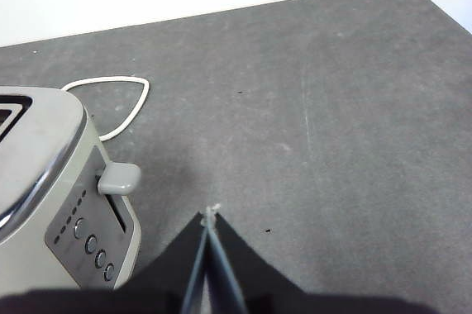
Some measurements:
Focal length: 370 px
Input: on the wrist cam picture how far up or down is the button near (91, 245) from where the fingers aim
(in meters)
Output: down 0.094
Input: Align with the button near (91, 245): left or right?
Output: left
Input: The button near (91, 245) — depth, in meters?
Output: 0.274
